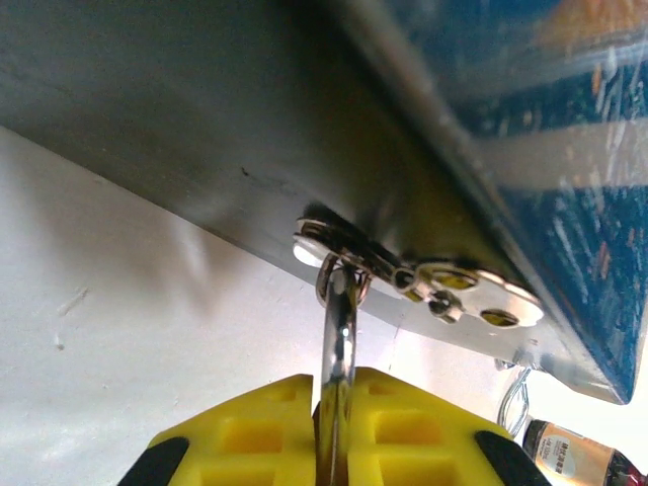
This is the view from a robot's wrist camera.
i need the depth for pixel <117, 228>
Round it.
9 centimeters
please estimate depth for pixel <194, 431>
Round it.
6 centimeters
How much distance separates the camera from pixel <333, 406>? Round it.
6 centimeters
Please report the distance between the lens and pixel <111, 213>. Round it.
9 centimeters
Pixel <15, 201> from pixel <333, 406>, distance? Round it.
7 centimeters
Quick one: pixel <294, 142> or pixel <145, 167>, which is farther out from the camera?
Pixel <145, 167>
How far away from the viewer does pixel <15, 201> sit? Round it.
8 centimeters
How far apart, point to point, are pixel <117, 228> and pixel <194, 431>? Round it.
5 centimeters
